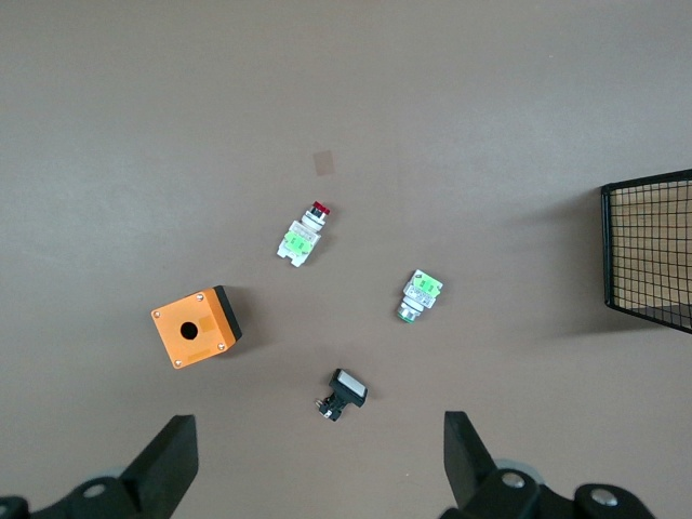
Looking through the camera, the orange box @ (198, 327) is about 0.495 metres away.
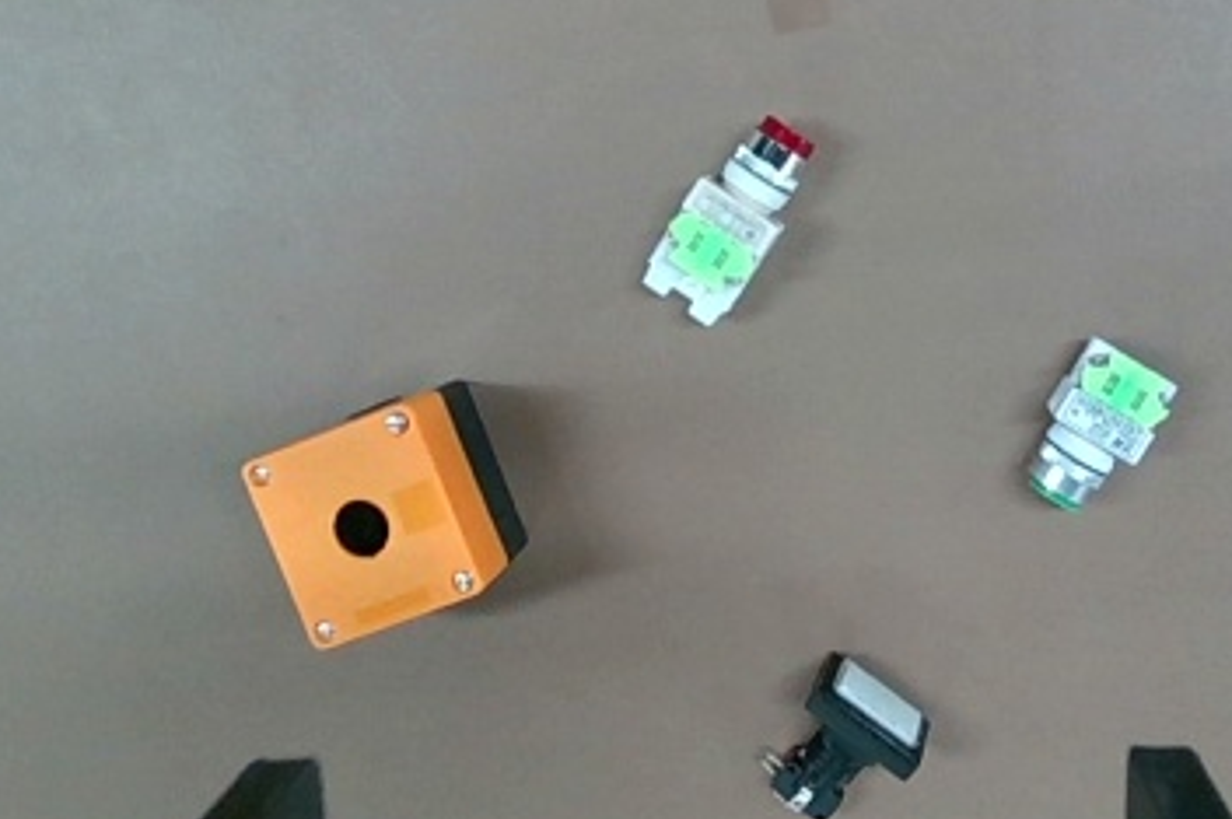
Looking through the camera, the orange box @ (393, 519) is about 0.502 metres away.
